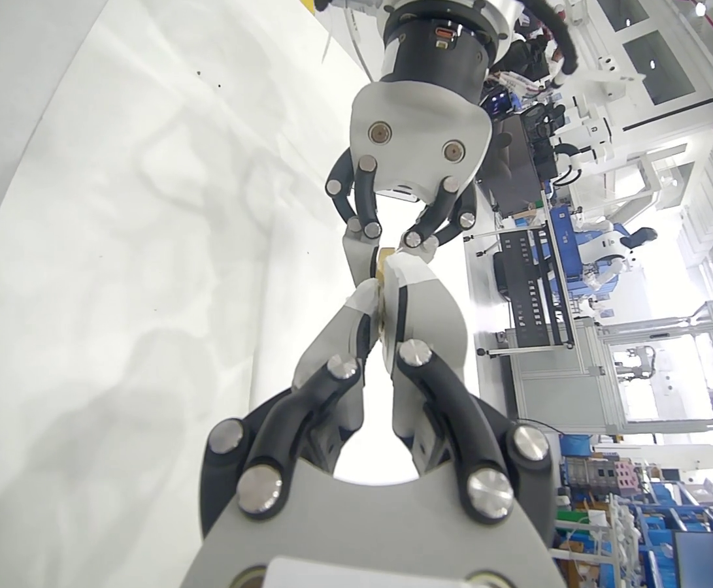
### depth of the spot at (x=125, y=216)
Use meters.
0.170 m

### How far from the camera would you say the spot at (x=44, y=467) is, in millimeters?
129 mm

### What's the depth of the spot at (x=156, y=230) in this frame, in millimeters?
182 mm

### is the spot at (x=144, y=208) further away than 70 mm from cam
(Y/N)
Y

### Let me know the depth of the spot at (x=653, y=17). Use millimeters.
4441 mm

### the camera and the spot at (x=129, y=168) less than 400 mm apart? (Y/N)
Y

